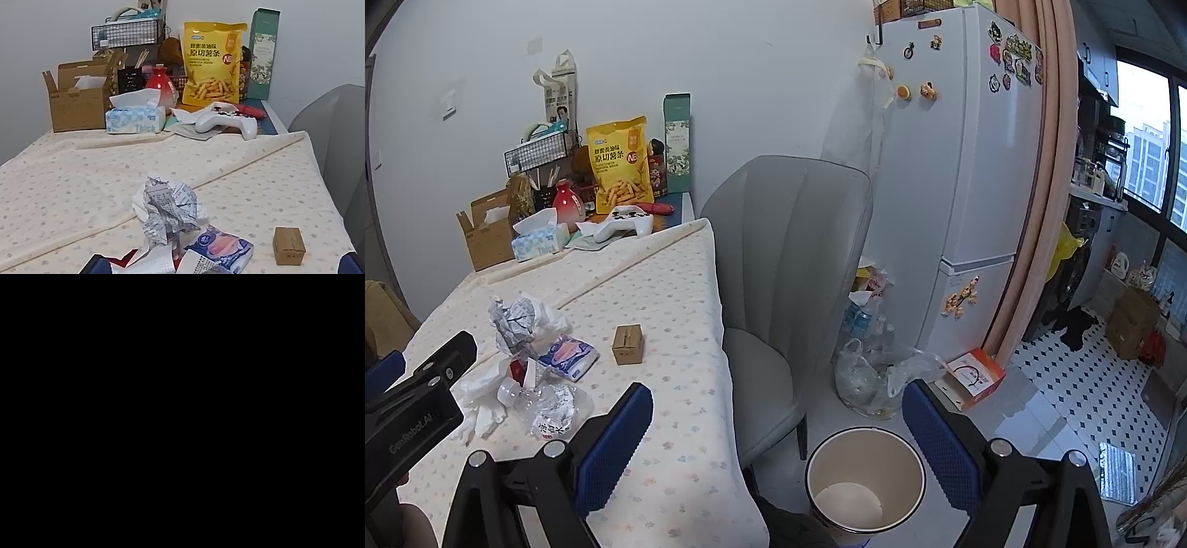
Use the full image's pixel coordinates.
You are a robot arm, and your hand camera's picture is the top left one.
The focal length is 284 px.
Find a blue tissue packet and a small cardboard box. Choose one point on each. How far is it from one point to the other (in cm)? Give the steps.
Blue tissue packet: at (223, 251), depth ≈ 32.2 cm
Small cardboard box: at (288, 246), depth ≈ 32.7 cm
Gap in the image plane ≈ 7.9 cm
Depth gap = 32.7 − 32.2 = 0.5 cm
Distance = √(gap in the image plane² + depth gap²) = √(7.9² + 0.5²) = 7.9 cm
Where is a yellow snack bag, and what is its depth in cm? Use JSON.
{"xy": [212, 67], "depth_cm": 86.1}
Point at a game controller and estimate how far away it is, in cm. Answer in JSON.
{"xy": [229, 119], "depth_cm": 68.6}
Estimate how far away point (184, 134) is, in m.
0.673
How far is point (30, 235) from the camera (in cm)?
33.5
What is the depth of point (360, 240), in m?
0.673
